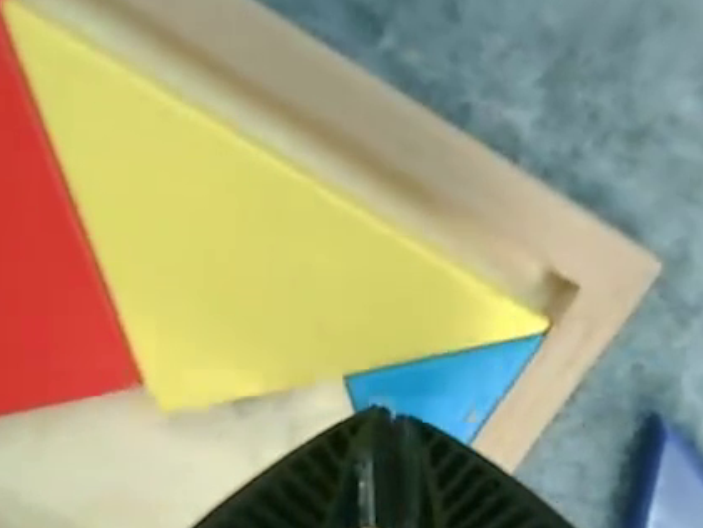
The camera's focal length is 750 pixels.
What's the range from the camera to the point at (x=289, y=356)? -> 126 mm
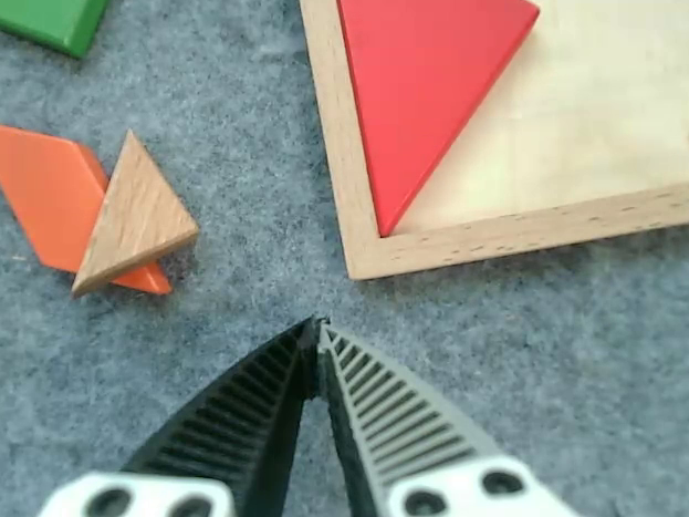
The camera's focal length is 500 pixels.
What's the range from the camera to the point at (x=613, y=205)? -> 119 mm
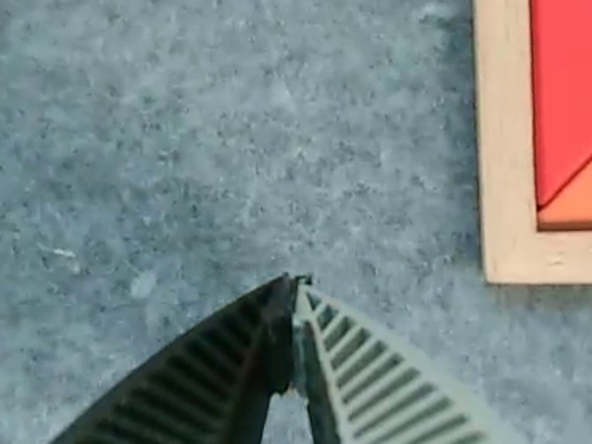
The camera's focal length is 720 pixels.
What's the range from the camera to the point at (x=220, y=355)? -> 110 mm
